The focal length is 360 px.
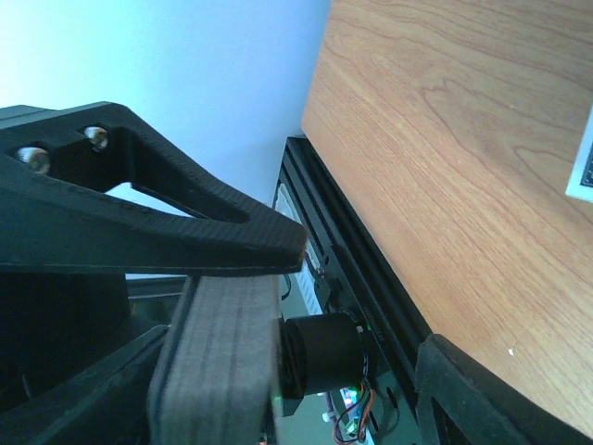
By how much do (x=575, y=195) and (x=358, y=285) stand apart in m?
0.204

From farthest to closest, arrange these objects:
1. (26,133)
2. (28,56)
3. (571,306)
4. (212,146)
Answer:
(212,146) → (28,56) → (571,306) → (26,133)

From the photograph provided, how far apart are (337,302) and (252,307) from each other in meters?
0.286

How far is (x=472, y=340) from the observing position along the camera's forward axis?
20.5cm

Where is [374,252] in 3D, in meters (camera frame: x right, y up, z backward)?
(0.065, -0.026, -0.305)

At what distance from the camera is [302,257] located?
0.284ft

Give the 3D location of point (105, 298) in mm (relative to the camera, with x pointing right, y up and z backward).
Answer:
(-70, -28, -131)

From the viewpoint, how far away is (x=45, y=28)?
0.363 meters

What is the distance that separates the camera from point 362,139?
0.314 m

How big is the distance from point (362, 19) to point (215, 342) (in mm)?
323

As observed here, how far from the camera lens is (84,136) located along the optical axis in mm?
92

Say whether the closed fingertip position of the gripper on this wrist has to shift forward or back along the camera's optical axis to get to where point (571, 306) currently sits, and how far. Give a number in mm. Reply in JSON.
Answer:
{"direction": "forward", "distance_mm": 59}

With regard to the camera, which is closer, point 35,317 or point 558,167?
point 35,317

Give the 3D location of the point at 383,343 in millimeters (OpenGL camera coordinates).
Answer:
(67, -94, -281)

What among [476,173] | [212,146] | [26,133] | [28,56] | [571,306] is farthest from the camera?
[212,146]

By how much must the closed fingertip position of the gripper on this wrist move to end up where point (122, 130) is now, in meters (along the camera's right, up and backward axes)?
(-0.051, 0.060, -0.008)

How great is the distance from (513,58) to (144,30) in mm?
364

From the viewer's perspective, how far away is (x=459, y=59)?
8.33 inches

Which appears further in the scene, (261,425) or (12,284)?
(12,284)

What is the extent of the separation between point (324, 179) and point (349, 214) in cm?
8.4

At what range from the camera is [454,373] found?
2.83 inches

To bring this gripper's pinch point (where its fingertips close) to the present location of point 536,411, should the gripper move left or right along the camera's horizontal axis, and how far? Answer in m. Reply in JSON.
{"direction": "right", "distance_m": 0.037}

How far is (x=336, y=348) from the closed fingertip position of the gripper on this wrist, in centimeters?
20.6

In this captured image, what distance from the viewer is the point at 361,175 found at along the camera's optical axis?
316mm

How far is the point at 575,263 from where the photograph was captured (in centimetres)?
15.2

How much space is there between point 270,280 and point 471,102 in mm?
180

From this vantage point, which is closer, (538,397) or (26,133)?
(26,133)
